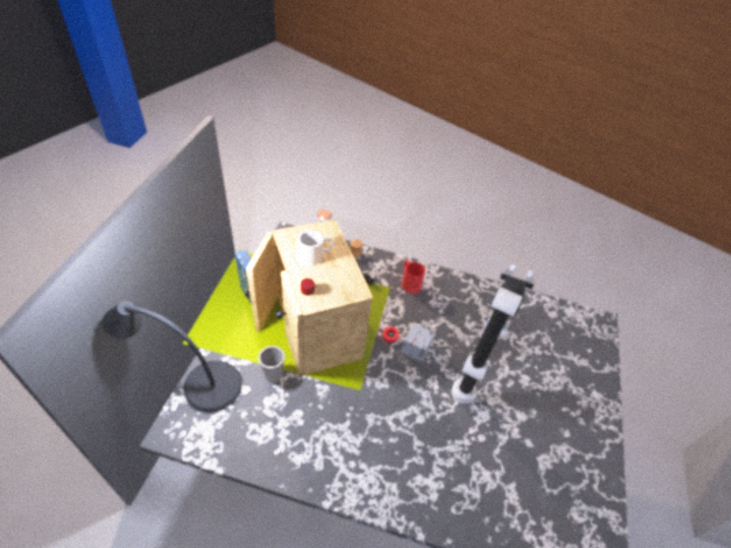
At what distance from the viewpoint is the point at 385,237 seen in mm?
2923

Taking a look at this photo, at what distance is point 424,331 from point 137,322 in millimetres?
819

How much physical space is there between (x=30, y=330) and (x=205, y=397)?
0.459 meters

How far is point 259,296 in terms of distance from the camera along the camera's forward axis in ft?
4.941

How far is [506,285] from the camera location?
1.450 m

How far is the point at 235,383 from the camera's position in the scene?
145.8 cm

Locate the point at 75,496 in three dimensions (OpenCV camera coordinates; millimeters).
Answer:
(-1068, 825, 1883)

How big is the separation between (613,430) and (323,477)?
0.858 m

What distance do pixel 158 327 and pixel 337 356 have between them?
65.5cm

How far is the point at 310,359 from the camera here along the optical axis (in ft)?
4.788

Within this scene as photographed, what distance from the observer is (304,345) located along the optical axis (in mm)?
1397

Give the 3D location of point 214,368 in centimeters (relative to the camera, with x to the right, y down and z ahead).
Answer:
(-43.9, 27.8, 148.5)

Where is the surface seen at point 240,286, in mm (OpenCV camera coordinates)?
(-416, 45, 1704)

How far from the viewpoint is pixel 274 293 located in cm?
165.5

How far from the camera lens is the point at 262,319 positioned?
159.2 cm

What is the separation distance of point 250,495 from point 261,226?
1482mm

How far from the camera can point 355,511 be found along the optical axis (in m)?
1.269
